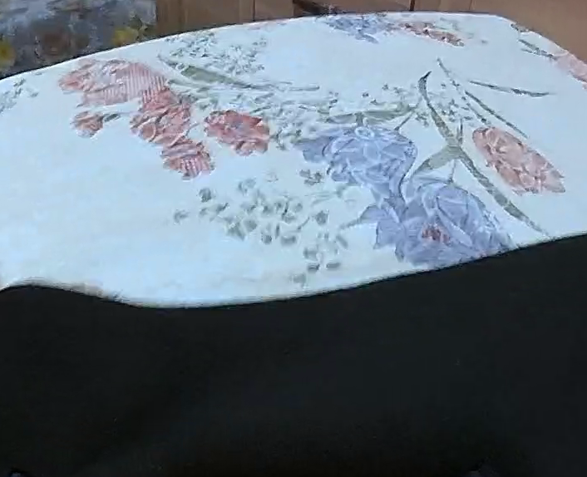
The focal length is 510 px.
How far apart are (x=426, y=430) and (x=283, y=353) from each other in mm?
43

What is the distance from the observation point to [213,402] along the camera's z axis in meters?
0.120

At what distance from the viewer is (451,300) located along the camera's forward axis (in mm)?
152

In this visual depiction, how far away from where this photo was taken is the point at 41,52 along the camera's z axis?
3.775 ft

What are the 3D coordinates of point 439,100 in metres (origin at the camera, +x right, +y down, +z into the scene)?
(0.088, -0.085, 0.295)

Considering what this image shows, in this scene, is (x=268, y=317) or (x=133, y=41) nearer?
(x=268, y=317)

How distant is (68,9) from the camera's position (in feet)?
3.730

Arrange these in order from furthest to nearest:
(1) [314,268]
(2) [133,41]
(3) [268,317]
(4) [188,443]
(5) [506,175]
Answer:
1. (2) [133,41]
2. (5) [506,175]
3. (1) [314,268]
4. (3) [268,317]
5. (4) [188,443]

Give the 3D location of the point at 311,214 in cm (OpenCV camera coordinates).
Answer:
(0.7, -1.0, 20.4)

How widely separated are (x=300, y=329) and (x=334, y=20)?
313mm

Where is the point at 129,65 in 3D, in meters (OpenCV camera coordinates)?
(-0.097, -0.110, 0.294)

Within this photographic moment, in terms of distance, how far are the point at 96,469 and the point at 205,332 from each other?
4.7cm

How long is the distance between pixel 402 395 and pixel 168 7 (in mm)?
1455

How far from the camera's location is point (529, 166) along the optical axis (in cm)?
25.6

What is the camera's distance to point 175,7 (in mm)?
1305

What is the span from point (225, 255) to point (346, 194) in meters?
0.063

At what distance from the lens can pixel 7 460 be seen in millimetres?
101

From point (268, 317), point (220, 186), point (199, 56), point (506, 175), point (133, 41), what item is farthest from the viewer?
point (133, 41)

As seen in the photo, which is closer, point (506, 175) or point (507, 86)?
point (506, 175)

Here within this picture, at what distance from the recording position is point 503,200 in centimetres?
22.9

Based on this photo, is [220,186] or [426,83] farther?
[426,83]

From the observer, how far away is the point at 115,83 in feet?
0.905

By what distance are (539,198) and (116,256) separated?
0.196m
